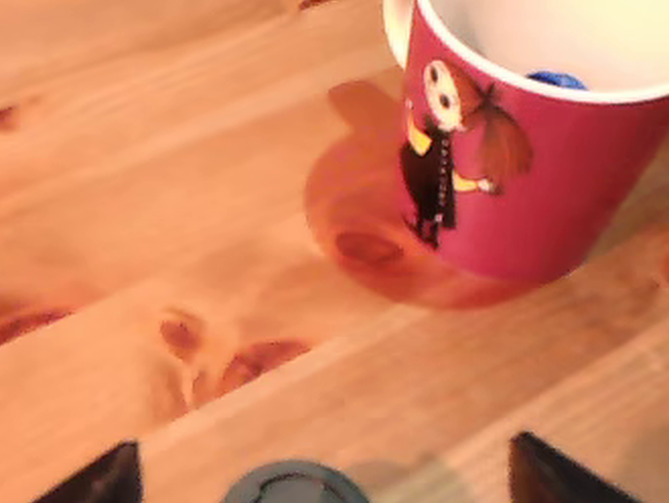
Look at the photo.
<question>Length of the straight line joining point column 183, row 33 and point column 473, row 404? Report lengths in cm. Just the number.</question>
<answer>18.7</answer>
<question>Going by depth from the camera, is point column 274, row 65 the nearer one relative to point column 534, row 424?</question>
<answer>no</answer>
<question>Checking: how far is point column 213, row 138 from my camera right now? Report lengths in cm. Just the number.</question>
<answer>32.1</answer>
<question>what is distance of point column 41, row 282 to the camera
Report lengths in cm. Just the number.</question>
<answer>27.2</answer>
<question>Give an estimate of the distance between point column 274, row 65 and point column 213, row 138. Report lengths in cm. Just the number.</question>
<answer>4.7</answer>
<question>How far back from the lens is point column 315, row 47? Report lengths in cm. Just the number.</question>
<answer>36.0</answer>
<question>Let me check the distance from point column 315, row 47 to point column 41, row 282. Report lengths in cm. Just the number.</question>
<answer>14.9</answer>
